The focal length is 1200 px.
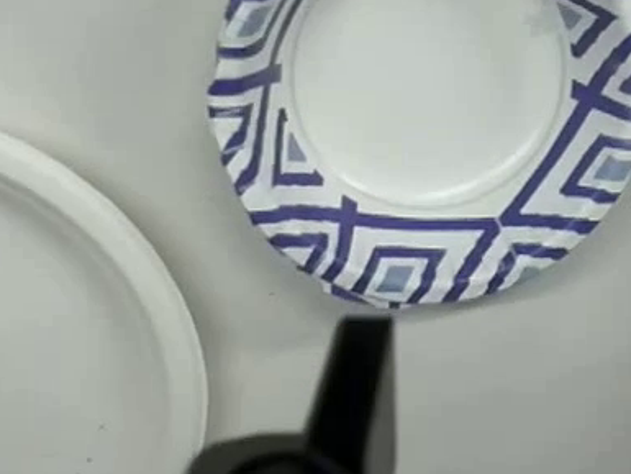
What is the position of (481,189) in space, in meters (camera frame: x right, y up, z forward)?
(0.061, 0.018, 0.437)

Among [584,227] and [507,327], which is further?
[507,327]

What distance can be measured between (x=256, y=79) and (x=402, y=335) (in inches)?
4.78

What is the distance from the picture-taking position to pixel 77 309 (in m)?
0.449

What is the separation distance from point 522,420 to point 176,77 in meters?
0.199

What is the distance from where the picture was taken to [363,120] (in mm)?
431

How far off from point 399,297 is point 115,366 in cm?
11.1

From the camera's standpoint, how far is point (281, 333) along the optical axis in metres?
0.466

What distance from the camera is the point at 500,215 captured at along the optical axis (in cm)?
43.1

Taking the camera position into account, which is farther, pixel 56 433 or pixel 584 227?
pixel 56 433

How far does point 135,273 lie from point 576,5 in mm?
178

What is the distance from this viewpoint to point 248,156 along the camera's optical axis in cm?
40.9

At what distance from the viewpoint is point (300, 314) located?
463 mm

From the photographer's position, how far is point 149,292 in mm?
432

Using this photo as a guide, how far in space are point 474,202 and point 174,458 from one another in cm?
14.9

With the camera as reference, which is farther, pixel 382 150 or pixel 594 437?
pixel 594 437

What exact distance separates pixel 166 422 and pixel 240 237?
7.6 cm

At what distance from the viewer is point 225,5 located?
41.5 cm

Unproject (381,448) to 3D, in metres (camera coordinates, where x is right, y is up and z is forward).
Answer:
(0.008, -0.024, 0.138)

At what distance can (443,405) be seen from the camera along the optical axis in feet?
1.593

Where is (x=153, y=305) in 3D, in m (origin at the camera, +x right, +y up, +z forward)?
(-0.056, -0.024, 0.435)
